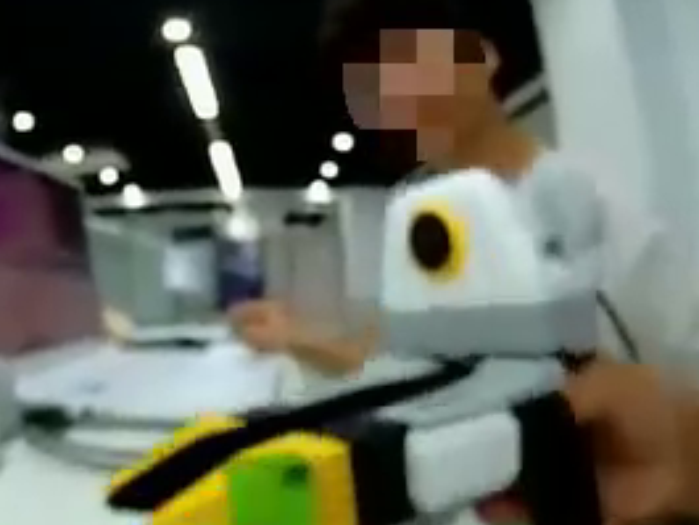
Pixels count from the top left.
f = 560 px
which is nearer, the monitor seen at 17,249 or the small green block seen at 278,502 small green block
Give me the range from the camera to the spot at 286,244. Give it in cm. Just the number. 575.5
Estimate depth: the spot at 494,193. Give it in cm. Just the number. 17.7
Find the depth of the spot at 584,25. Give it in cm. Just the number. 240.4
